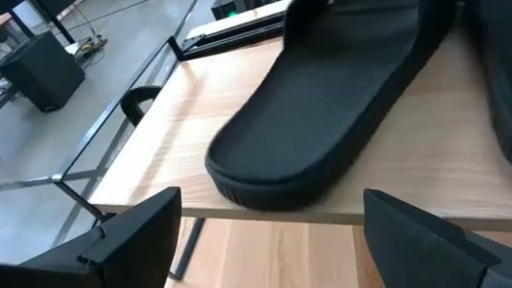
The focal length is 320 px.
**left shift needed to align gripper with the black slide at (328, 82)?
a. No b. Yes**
a. No

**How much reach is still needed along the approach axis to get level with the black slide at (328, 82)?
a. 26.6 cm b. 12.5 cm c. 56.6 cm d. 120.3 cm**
b. 12.5 cm

